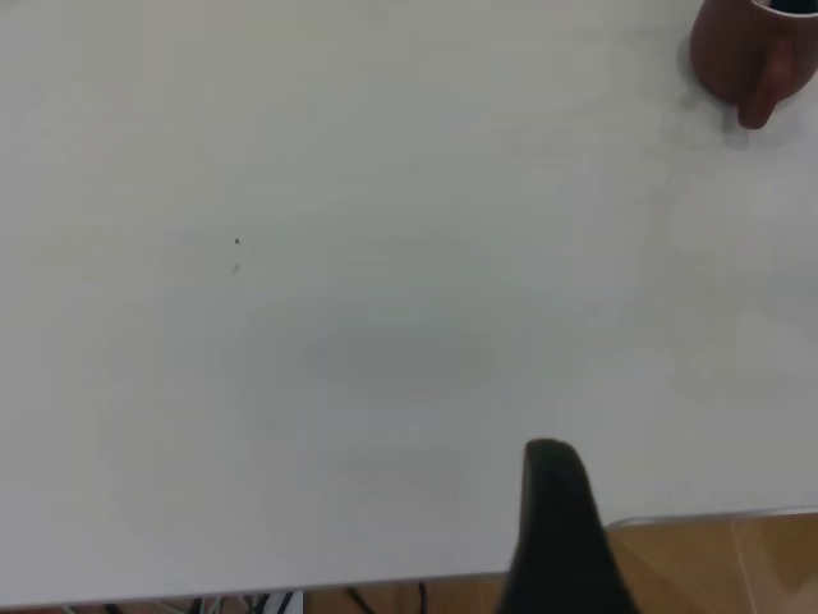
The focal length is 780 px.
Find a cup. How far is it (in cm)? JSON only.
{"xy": [754, 50], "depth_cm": 54.1}
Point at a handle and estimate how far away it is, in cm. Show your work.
Position in the image: (776, 70)
Endpoints: (748, 129), (789, 41)
Apparent size = sqrt((789 - 748)**2 + (129 - 41)**2) = 97 px
Physical size ~ 6.6 cm
Distance = focal length * physical size / apparent size = 780 * 6.6 / 97 = 53.1 cm
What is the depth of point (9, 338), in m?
0.537
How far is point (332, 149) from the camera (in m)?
0.592
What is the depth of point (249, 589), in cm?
46.3
